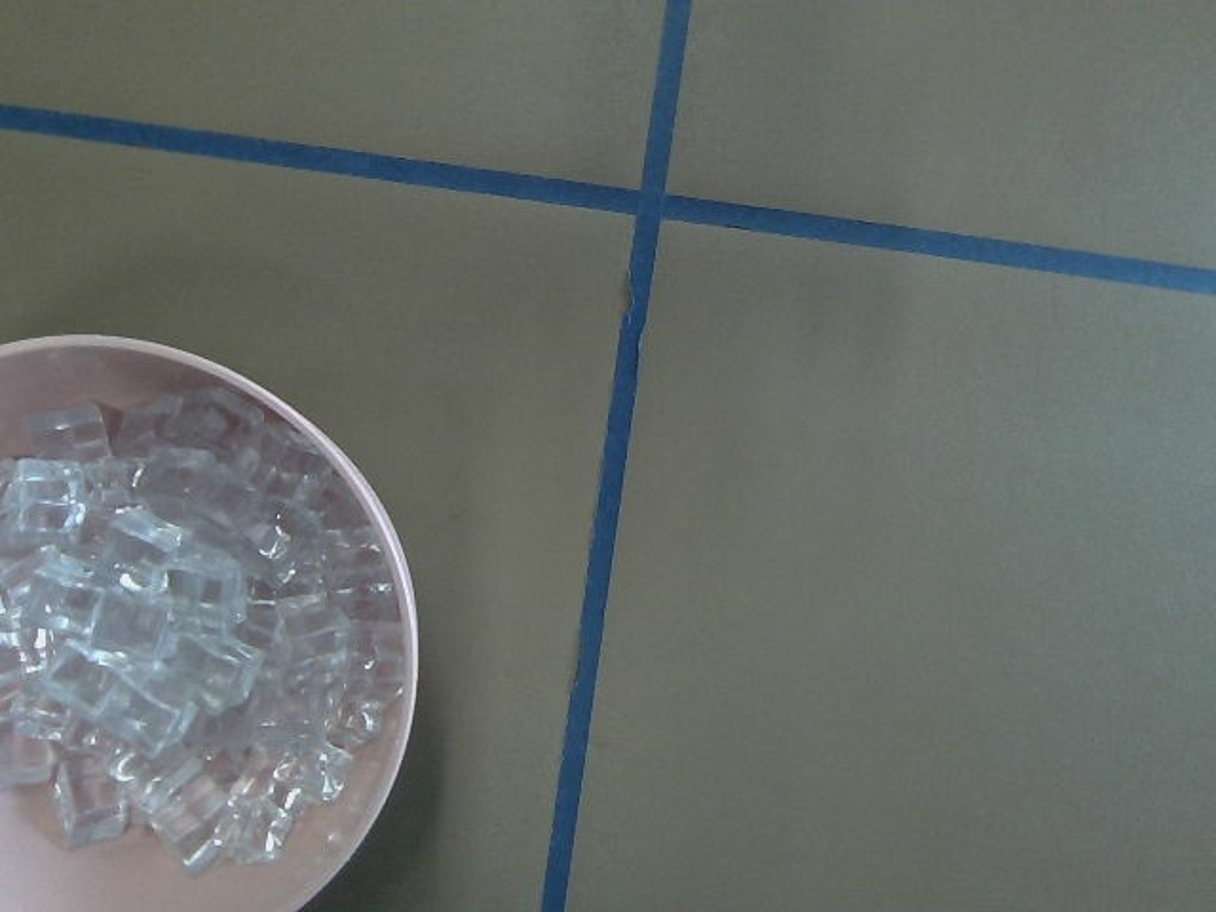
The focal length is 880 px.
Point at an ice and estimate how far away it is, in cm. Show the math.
Pixel: (90, 802)
Opposite edges: (78, 755), (100, 838)
Apparent size = sqrt((100 - 78)^2 + (838 - 755)^2) = 86 px
True size ≈ 3.1 cm
Distance = focal length * true size / apparent size = 880 * 3.1 / 86 = 31.7 cm
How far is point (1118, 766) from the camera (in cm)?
37.4
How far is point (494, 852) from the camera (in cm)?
37.4
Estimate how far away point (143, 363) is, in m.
0.281
